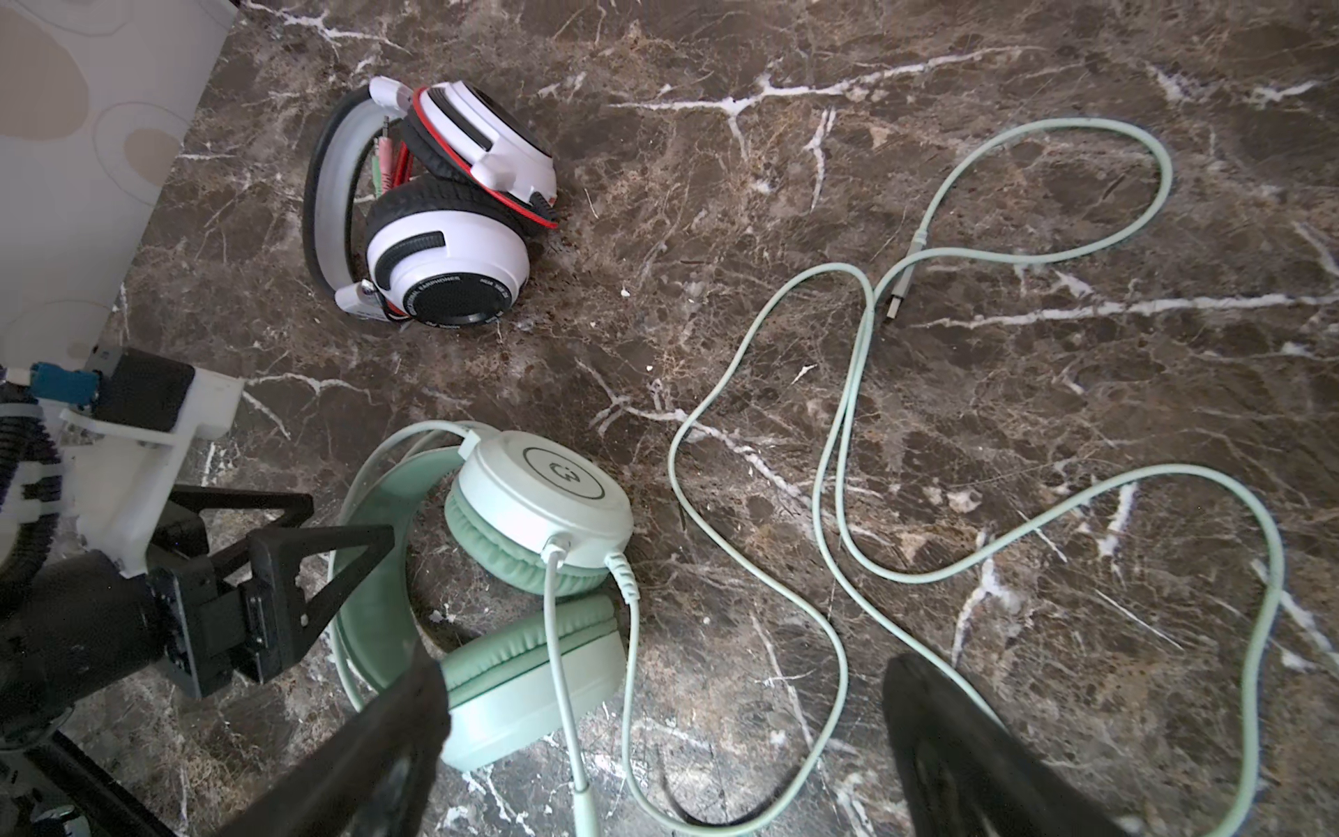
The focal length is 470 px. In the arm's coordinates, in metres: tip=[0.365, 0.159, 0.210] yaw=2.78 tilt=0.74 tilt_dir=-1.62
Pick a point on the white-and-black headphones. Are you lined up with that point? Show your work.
White-and-black headphones: at (453, 222)
Going straight down, the gripper lands at: (753, 579)
Offset right in the picture ≈ -0.156 m
Offset up in the picture ≈ 0.192 m
Picture right, in the arm's axes = (cos(yaw), sin(yaw)) = (cos(2.78), sin(2.78)) = (-0.935, 0.354)
Picture up, in the arm's axes = (-sin(yaw), cos(yaw)) = (-0.354, -0.935)
Move = offset right × picture right + offset up × picture up = -0.156 × (-0.935, 0.354) + 0.192 × (-0.354, -0.935) = (0.078, -0.235) m
Goal = tip + move = (0.365, 0.159) + (0.078, -0.235) = (0.443, -0.076) m
Length of the move = √(0.078² + (-0.235)²) = 0.248 m
Lined up (within 0.02 m)? 0.248 ≥ 0.02, so no
